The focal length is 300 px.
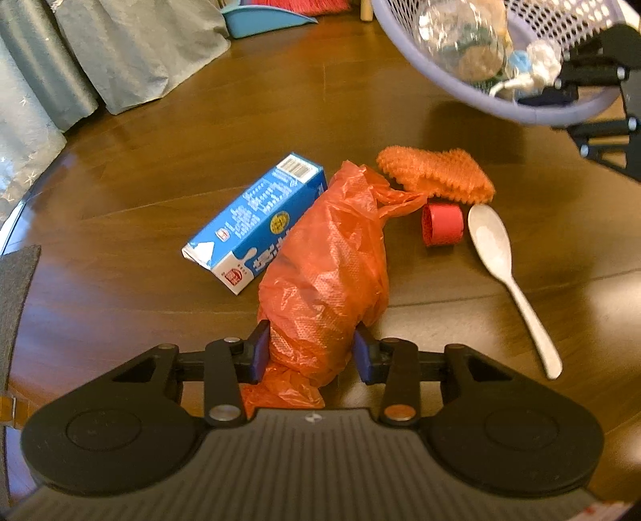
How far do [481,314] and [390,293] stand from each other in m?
0.075

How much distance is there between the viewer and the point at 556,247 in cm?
21.7

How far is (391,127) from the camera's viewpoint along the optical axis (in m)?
0.325

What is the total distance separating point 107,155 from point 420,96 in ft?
1.799

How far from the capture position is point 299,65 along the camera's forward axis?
0.456 metres

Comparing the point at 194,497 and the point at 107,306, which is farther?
the point at 107,306

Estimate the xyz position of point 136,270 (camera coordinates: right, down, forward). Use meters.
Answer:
(-0.196, 0.008, 0.291)

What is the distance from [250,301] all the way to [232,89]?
1.331 ft

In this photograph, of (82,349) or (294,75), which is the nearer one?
(82,349)

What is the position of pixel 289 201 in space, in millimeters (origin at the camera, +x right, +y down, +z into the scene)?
(-21, -47, 231)

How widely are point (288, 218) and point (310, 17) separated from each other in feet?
2.446

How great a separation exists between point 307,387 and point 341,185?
0.106 meters

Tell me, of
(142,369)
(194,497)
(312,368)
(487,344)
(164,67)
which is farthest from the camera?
(164,67)

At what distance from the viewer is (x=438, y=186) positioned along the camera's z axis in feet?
0.730

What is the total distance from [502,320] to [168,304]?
11.44 inches

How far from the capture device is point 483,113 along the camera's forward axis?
318mm

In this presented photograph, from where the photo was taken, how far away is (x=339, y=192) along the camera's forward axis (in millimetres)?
159

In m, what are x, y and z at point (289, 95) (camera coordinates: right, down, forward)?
(-0.039, -0.247, 0.401)

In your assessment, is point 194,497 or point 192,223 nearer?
point 194,497

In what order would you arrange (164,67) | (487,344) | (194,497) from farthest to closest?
1. (164,67)
2. (487,344)
3. (194,497)

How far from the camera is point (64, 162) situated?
0.514m

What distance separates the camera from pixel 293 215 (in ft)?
0.792

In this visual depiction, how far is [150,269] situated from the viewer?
287 millimetres
